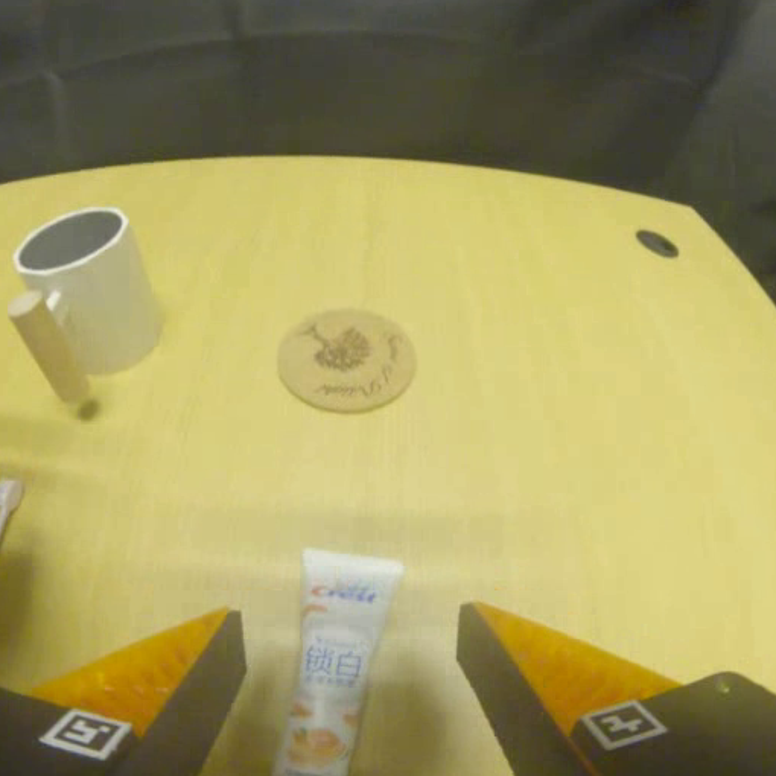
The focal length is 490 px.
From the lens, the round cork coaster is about 12.6 inches away.
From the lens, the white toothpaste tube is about 7.7 inches away.
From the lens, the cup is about 9.8 inches away.
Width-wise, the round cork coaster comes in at 3.5 inches.
